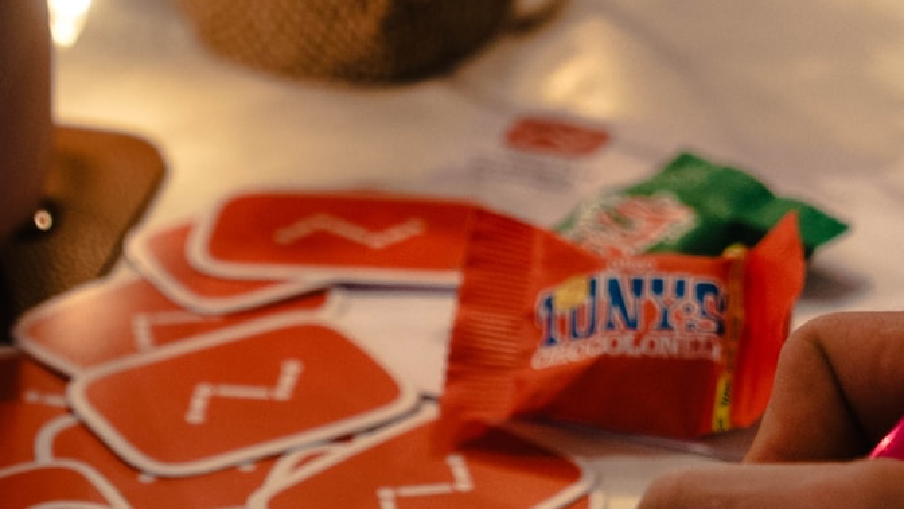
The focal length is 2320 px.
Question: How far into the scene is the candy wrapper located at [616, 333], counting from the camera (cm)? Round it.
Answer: 40 cm

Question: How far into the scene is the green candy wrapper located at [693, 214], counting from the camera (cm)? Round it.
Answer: 44 cm

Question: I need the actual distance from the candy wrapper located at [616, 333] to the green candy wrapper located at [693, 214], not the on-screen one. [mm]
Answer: 42 mm

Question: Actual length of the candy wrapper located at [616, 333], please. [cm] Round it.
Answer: 6 cm

